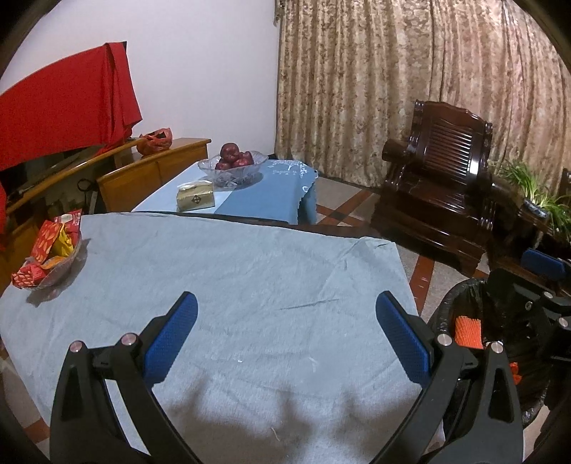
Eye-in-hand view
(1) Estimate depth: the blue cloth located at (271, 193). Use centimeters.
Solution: 72.6 cm.
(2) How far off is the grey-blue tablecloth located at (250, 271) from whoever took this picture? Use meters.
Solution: 0.411 m.
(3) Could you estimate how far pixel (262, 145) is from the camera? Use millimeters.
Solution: 2379 mm.
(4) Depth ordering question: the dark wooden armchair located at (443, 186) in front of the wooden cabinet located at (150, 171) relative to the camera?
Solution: No.
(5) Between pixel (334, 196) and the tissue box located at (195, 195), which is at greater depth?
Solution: Pixel (334, 196).
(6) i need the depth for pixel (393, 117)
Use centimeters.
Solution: 164.3 cm.
